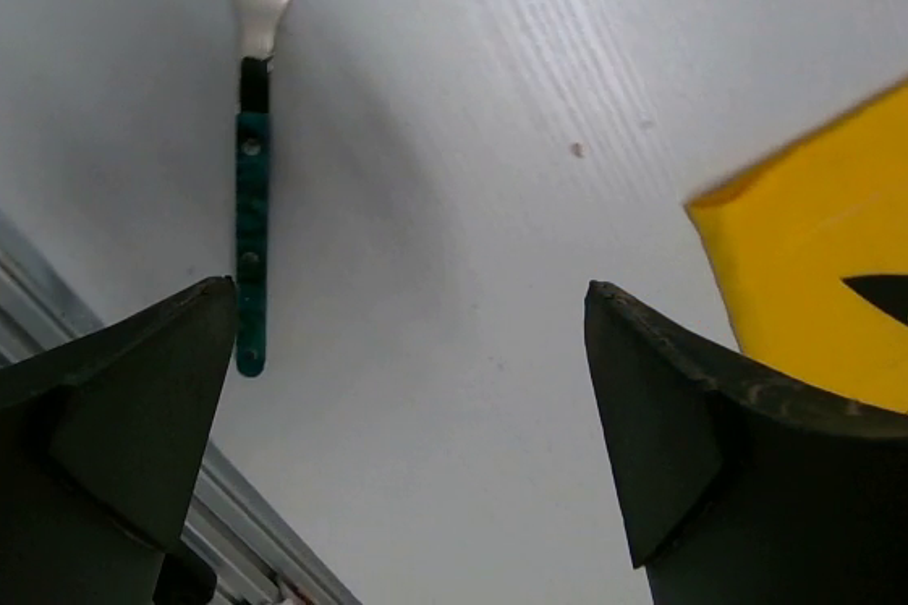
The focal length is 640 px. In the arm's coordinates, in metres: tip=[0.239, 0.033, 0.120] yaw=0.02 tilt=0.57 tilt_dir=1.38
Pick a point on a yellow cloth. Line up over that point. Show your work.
Yellow cloth: pixel (832, 241)
Spot straight below the gripper: (381, 176)
Offset right in the picture ≈ 0.195 m
Offset up in the picture ≈ -0.032 m
Picture right, in the arm's axes = (cos(yaw), sin(yaw)) = (cos(0.02), sin(0.02)) = (1.000, 0.020)
Picture up, in the arm's axes = (-sin(yaw), cos(yaw)) = (-0.020, 1.000)
Move = offset right × picture right + offset up × picture up = 0.195 × (1.000, 0.020) + (-0.032) × (-0.020, 1.000) = (0.196, -0.028) m
Goal = tip + move = (0.239, 0.033) + (0.196, -0.028) = (0.435, 0.005) m
Distance to move = √(0.196² + (-0.028)²) = 0.198 m
Lined up before moving (within 0.02 m)? 0.198 ≥ 0.02, so no
